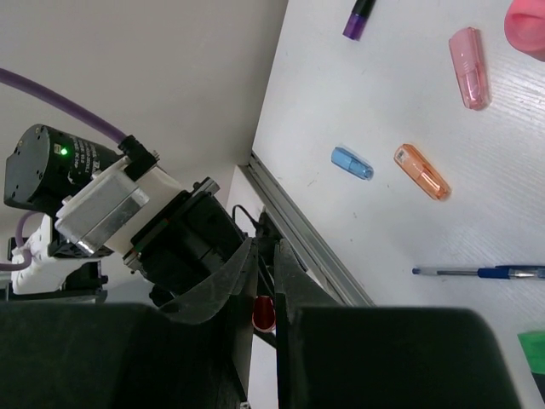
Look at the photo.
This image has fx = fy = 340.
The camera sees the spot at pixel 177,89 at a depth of 29 in.
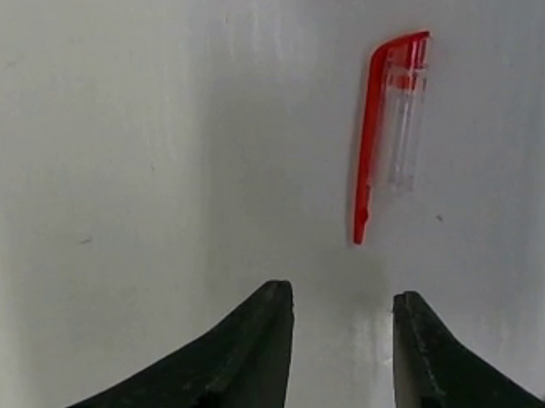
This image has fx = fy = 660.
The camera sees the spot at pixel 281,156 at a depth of 6 in.
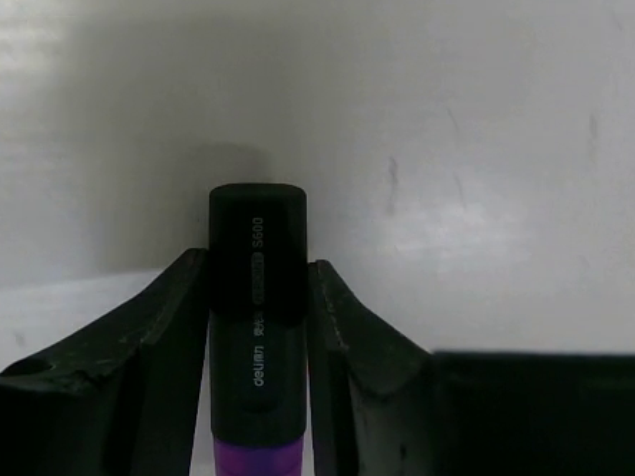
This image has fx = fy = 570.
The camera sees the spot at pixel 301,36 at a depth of 5 in.
